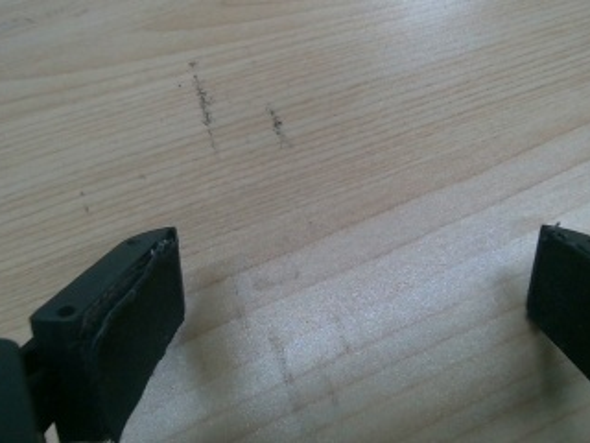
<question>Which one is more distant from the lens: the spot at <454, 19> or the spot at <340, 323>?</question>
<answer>spot at <454, 19></answer>
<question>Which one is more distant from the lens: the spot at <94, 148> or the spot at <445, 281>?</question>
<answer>spot at <94, 148></answer>
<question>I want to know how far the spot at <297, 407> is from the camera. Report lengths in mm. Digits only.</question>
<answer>94</answer>
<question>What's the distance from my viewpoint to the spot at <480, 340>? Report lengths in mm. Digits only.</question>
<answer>95</answer>
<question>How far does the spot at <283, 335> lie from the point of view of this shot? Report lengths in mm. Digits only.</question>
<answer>101</answer>
